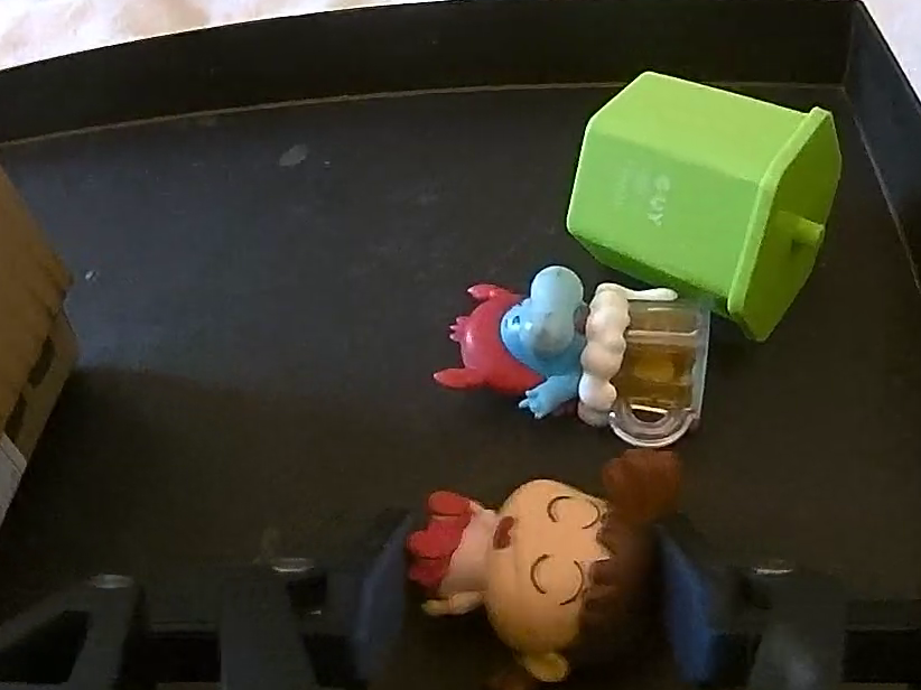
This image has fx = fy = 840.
To end up at the tipped green bin at [708, 217], does the girl figurine have to move farther from the camera or closer to it?
farther
Is the tipped green bin at [708, 217] less than 10 cm wide from edge to edge? Write 1 for yes and 0 for no.
1
Would a person carrying the girl figurine over to the tipped green bin at [708, 217] have to move it toward the right or the left side of the photo?
right
Vertical direction only, in the image: which way is the tipped green bin at [708, 217] from the girl figurine, up or down?
up
